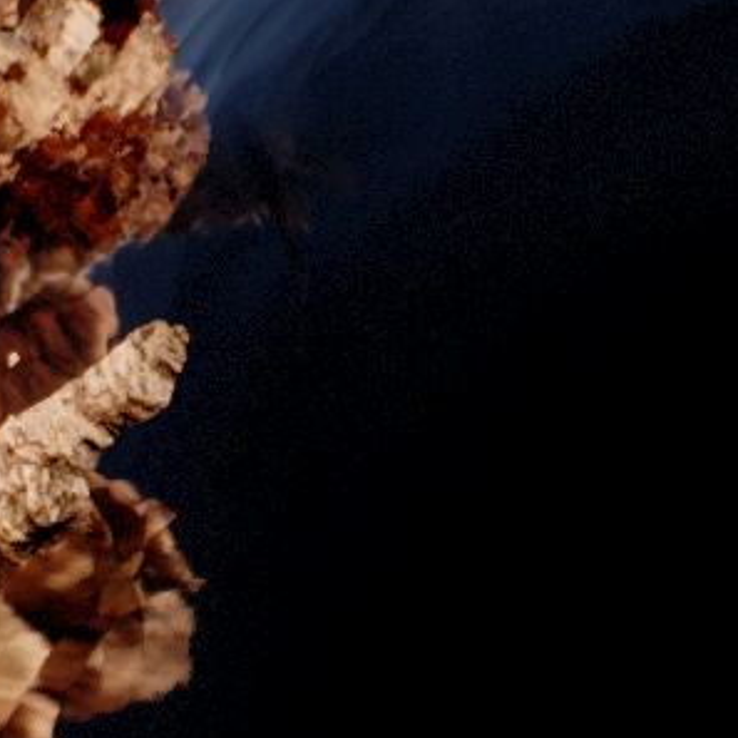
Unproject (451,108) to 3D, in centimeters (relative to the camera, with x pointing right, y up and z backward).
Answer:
(134, 431, -1406)

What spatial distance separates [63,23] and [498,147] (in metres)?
27.0

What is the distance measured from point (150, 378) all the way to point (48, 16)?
1083 inches

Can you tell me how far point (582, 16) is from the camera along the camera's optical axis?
13.3 metres

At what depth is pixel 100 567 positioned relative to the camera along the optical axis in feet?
42.0

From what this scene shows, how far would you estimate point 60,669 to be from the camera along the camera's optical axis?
472 inches

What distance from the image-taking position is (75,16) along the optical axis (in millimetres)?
32508

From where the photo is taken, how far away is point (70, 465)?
1472 cm

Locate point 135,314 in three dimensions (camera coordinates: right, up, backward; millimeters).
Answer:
(-4957, 1086, -16725)

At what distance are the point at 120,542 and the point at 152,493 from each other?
98 cm

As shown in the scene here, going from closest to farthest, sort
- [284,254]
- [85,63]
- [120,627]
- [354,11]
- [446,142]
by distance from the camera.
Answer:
[120,627] → [446,142] → [284,254] → [354,11] → [85,63]

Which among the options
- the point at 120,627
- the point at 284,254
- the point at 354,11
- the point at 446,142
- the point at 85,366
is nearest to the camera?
the point at 120,627

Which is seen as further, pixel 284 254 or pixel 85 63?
pixel 85 63

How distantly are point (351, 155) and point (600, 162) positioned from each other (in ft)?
17.3

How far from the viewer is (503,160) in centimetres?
1249

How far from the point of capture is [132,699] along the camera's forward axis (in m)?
10.8

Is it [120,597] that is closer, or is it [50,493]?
[120,597]

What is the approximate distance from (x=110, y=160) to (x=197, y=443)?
481 inches

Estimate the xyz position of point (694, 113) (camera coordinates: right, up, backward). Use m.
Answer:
(4.11, 3.19, -10.79)

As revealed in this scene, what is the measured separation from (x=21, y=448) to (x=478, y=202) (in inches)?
379

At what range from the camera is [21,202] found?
2484 centimetres

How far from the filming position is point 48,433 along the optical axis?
14.8m
